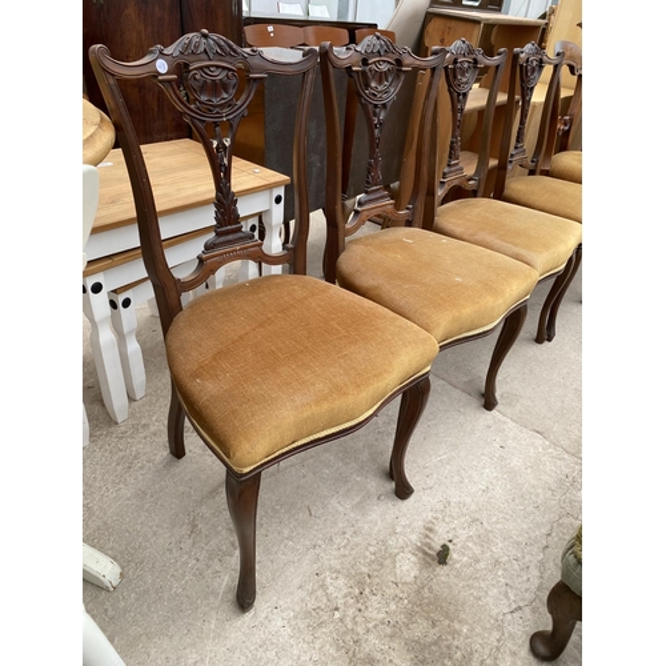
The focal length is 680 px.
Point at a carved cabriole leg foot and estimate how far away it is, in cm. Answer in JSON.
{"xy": [244, 532], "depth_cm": 160.1}
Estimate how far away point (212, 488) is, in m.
2.06
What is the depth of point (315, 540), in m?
1.93
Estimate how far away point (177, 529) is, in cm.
192.6
